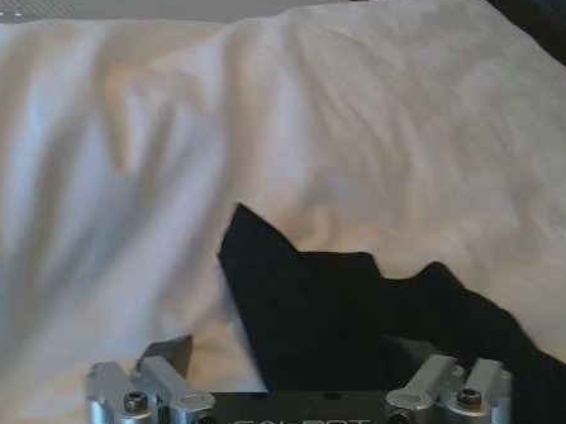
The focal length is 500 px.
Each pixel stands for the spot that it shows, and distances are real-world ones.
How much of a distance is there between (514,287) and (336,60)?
0.791 feet

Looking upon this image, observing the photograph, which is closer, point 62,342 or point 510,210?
point 62,342

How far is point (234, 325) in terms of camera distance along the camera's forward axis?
21.6cm

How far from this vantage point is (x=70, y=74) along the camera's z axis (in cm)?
22.9

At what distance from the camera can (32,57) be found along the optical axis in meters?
0.223

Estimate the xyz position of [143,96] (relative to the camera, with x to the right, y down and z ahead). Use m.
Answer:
(-0.071, -0.058, 0.253)

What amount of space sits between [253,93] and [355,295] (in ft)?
0.512

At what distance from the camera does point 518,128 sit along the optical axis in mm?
649

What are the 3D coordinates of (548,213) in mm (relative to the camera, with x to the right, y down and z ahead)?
(259, 2, 500)

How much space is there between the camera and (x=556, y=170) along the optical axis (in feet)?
1.998

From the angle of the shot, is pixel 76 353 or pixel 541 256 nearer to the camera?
pixel 76 353

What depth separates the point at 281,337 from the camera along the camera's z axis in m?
0.219

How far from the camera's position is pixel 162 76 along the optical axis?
28.3 cm

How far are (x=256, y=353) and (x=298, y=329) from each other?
0.072 ft

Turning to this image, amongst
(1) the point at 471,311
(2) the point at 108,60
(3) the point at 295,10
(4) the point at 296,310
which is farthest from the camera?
(3) the point at 295,10

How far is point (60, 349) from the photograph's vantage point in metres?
0.173

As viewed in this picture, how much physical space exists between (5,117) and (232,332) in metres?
0.126
